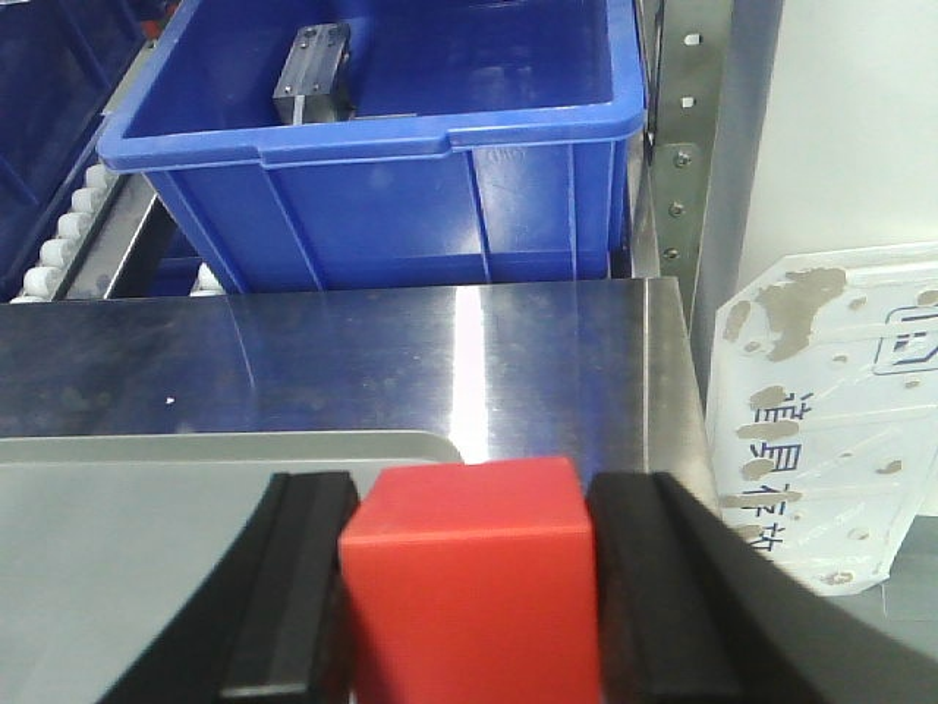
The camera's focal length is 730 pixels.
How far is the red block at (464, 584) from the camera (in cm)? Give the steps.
True size: about 3.2 cm
Endpoints: (349, 590), (594, 579)
Size in the image = sqrt((594 - 349)^2 + (590 - 579)^2) = 245 px
Depth = focal length * true size / size in the image = 730 * 3.2 / 245 = 9.5 cm
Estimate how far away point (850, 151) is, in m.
0.71
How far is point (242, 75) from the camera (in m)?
0.66
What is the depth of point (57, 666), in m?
0.37
